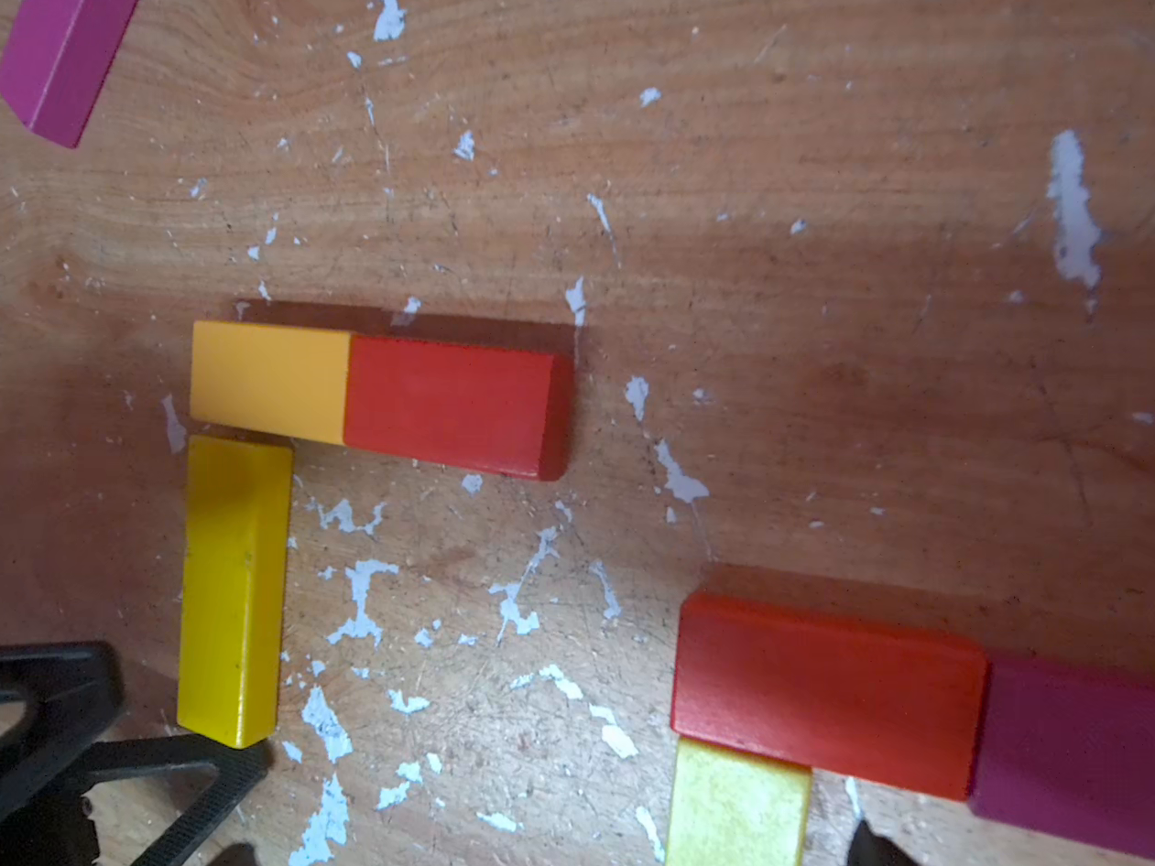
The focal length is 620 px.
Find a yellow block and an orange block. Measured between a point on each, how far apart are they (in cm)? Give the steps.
Yellow block: at (233, 588), depth ≈ 19.4 cm
Orange block: at (269, 379), depth ≈ 18.0 cm
Difference across the image ≈ 6.1 cm
Depth difference = 19.4 − 18.0 = 1.4 cm
Straight-line distance = √(difference across the image² + depth difference²) = √(6.1² + 1.4²) = 6.3 cm
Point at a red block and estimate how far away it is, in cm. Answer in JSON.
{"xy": [453, 405], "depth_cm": 15.7}
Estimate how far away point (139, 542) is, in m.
0.230
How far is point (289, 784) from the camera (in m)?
0.208
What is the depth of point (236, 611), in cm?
19.4
